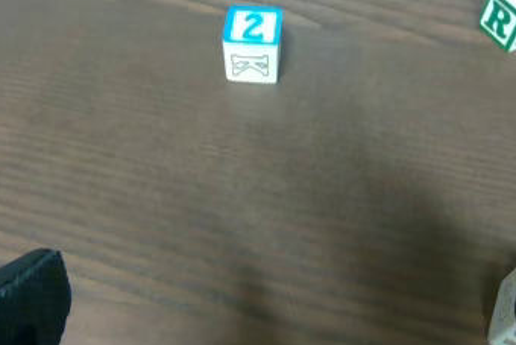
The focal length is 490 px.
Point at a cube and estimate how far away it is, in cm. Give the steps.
Pixel: (252, 22)
Edges: (248, 80), (254, 5)
Apparent span = √((254 - 248)² + (80 - 5)²) = 75 px
Actual span ≈ 4.1 cm
Depth = focal length · actual span / apparent span = 490 · 4.1 / 75 = 26.8 cm
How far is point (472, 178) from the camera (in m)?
0.245
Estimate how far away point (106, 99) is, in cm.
26.8
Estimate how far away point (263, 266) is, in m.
0.214
